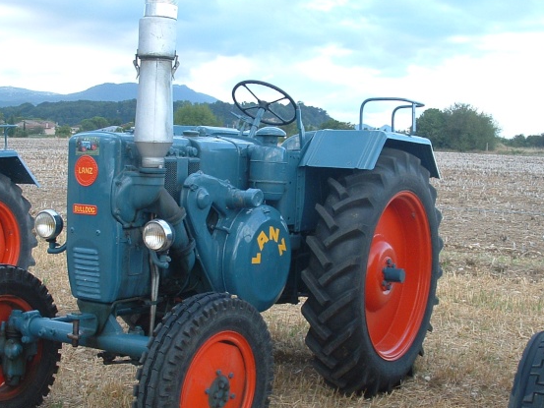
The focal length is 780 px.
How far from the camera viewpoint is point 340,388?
14.3 feet

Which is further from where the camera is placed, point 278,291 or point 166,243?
point 278,291

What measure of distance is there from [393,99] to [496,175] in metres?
19.0

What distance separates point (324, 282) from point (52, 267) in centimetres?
448

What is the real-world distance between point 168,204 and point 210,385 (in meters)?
0.87

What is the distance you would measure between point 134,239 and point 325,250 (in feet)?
3.57

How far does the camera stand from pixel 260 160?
432 centimetres

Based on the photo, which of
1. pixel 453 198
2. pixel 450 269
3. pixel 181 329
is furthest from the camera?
pixel 453 198

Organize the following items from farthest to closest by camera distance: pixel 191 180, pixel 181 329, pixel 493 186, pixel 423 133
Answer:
pixel 423 133 > pixel 493 186 > pixel 191 180 > pixel 181 329

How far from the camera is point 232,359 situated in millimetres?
3414

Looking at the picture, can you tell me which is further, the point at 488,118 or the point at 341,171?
the point at 488,118

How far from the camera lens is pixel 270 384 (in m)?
3.54

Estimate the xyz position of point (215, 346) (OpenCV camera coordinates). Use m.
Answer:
(-0.24, 0.61, 3.31)

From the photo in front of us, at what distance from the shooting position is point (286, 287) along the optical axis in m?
4.63

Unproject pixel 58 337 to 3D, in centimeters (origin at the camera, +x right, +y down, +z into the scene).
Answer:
(-101, 63, 361)

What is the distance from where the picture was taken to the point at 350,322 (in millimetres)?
4119

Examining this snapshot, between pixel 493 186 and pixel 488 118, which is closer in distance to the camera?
pixel 493 186

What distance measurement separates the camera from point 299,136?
4.67 meters

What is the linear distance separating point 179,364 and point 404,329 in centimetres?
229

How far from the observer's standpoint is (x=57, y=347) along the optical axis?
3988 mm

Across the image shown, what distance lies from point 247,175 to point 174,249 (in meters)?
0.79

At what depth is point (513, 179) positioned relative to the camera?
21.6 meters

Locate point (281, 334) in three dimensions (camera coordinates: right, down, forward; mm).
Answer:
(73, 969, 5730)
